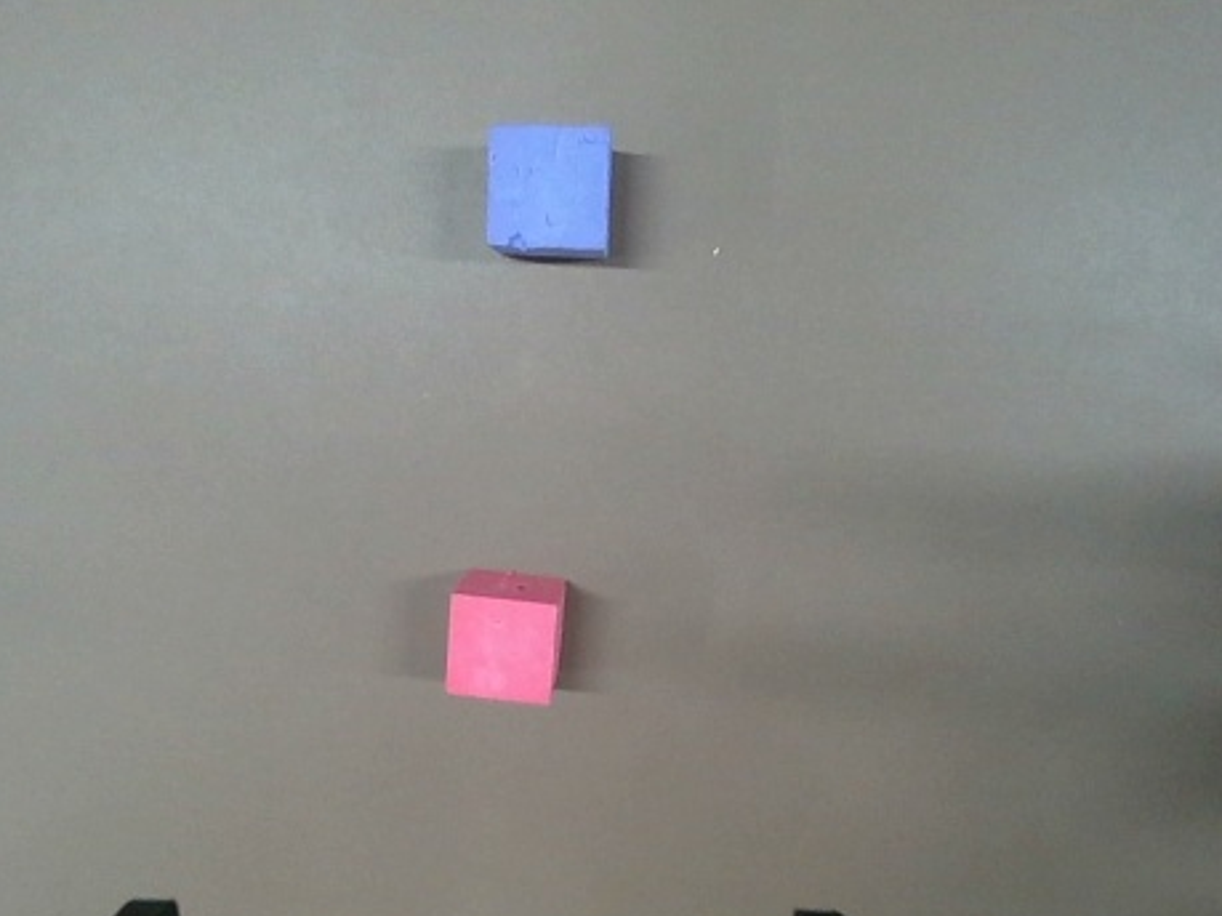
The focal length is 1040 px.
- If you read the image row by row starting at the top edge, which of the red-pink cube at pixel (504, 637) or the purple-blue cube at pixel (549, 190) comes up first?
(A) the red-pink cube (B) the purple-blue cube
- (B) the purple-blue cube
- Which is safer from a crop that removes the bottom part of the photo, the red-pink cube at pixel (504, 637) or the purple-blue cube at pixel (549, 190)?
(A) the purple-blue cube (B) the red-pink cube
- (A) the purple-blue cube
